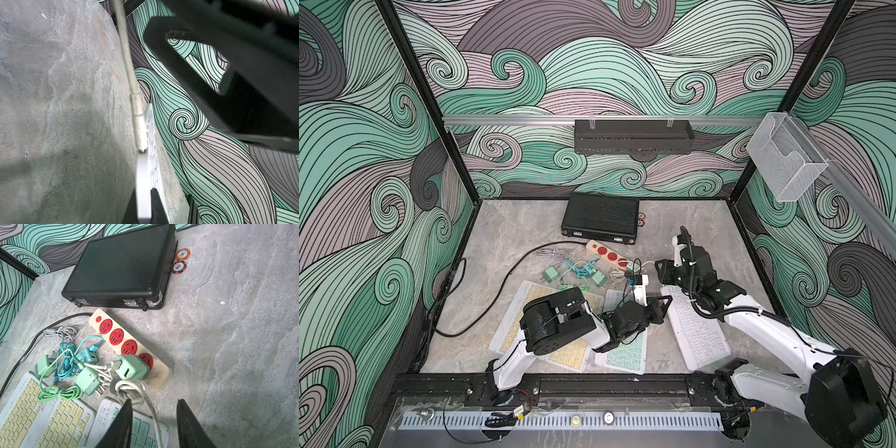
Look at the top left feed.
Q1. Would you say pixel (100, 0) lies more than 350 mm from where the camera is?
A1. Yes.

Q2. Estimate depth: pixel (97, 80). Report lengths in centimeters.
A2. Maybe 27.3 cm.

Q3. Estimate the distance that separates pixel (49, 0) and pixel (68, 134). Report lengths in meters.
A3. approx 0.241 m

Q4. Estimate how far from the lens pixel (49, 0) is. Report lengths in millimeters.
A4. Depth: 244 mm.

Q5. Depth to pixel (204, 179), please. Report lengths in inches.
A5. Close to 19.2 in.

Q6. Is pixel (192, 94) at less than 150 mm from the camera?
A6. Yes.

